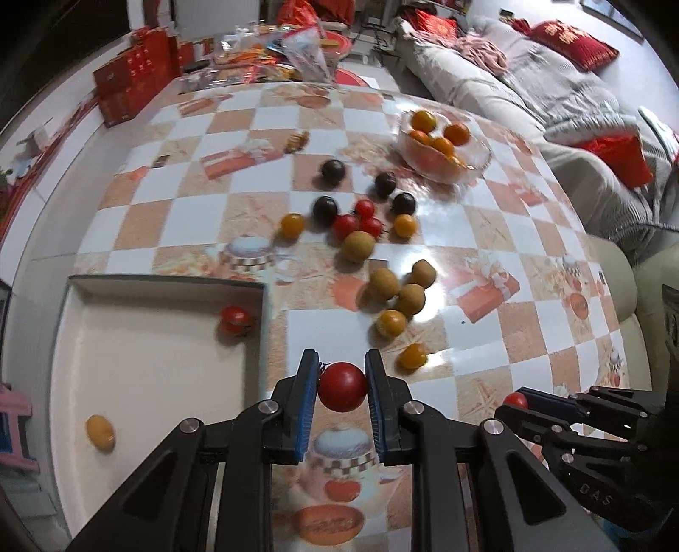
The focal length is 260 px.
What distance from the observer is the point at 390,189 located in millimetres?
255

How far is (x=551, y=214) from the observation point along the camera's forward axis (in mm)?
322

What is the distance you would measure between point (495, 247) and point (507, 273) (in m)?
0.03

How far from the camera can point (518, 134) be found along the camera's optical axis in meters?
0.42

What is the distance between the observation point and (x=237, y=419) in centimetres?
7.1

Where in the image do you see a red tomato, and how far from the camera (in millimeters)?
(235, 318), 172 millimeters

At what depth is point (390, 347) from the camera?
7.95 inches

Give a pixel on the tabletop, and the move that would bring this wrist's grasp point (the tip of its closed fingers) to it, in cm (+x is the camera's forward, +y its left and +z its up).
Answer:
(488, 373), offset (7.1, -13.1, -4.1)

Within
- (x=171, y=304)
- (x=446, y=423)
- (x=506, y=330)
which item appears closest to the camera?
(x=446, y=423)

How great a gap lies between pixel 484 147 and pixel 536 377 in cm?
28.7

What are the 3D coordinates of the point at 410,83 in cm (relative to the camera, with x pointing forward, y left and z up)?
(165.8, -57.7, 174.5)

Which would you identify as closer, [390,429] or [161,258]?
[390,429]

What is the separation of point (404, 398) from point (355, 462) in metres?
0.12

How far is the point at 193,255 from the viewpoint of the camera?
21.0cm

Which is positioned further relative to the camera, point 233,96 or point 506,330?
point 233,96

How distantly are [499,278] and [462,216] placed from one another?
0.08 metres

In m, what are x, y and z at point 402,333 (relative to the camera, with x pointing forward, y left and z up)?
(0.208, -0.049, -0.035)

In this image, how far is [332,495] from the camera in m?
0.15

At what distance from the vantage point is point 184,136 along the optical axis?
0.28 m
